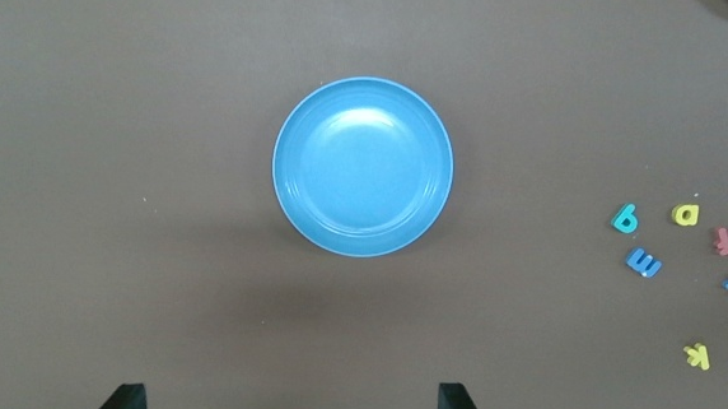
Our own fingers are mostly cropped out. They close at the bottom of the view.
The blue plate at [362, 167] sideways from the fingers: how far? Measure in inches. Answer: Right by 2.0 inches
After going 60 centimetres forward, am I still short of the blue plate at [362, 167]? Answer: No
